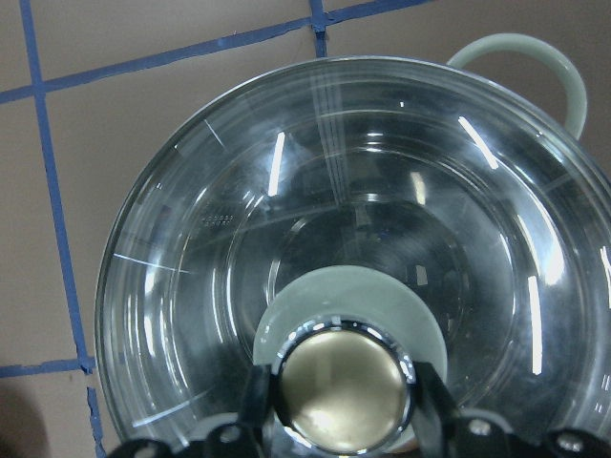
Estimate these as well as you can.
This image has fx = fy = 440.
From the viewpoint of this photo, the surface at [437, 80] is nineteen centimetres away.
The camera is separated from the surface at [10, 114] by thirty-eight centimetres.
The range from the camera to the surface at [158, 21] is thirty-six centimetres.
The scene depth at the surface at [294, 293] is eighteen centimetres.
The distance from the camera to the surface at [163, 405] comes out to twenty-two centimetres.
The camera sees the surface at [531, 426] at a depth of twenty-one centimetres.
